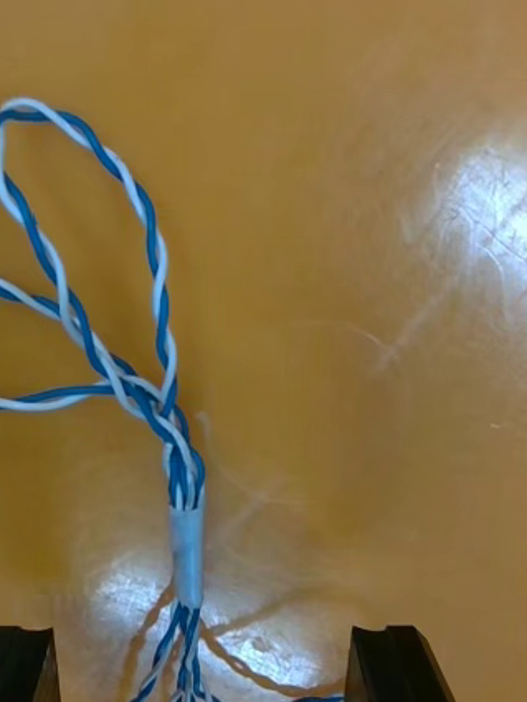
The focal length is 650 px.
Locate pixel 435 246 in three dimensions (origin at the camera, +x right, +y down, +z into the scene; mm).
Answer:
(24, -15, 94)

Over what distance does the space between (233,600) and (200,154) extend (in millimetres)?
78

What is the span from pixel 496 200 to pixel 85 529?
3.20 inches

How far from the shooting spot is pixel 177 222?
0.289 ft

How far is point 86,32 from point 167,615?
0.095 meters

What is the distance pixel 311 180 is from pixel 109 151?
1.07 inches

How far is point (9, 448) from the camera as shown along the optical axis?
99 mm

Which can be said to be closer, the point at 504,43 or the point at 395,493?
the point at 504,43

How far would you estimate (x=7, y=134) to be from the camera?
8.0cm

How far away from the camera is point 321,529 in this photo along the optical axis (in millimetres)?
113

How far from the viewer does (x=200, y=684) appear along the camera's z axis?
125 mm

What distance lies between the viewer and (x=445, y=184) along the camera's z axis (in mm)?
91

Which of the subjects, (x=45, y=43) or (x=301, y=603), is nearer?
(x=45, y=43)

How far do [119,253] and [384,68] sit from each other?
0.042 meters

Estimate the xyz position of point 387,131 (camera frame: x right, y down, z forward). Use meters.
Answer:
(0.016, -0.029, 0.087)

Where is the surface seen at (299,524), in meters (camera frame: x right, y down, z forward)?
(0.006, 0.029, 0.112)

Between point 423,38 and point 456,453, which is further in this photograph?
point 456,453

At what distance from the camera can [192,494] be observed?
0.105 meters

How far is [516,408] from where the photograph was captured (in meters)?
0.108

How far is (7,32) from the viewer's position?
76 mm

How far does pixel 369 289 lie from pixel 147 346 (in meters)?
0.033
